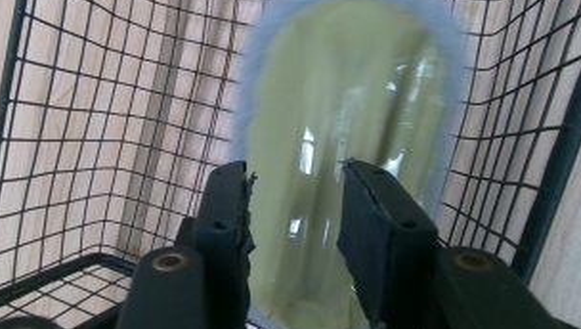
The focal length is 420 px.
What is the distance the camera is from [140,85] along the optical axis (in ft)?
0.633

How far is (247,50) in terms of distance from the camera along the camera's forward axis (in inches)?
6.41

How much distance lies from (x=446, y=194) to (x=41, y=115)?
20.0 centimetres

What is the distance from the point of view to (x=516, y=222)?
0.168m

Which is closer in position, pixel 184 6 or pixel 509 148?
pixel 509 148

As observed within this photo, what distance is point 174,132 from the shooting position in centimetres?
19.1

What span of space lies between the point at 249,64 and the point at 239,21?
3.3 cm

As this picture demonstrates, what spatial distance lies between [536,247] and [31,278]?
167mm

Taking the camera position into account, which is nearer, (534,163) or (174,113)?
(534,163)

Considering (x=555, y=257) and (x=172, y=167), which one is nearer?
(x=555, y=257)

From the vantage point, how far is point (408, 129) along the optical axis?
0.420 feet

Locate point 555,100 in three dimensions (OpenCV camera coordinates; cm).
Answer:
(9.8, -2.4, 16.3)

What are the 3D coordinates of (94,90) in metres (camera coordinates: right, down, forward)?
(-0.098, -0.037, 0.199)

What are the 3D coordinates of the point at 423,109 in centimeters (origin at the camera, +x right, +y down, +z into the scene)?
(4.0, -1.7, 13.1)

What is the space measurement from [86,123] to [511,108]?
18.8 cm

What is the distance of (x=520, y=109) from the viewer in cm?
16.5

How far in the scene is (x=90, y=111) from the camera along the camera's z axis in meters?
0.182

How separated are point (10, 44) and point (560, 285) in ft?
0.683

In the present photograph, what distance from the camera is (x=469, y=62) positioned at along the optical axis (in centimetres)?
16.6

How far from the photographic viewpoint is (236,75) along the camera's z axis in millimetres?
185

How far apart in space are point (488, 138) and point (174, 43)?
13.9 cm
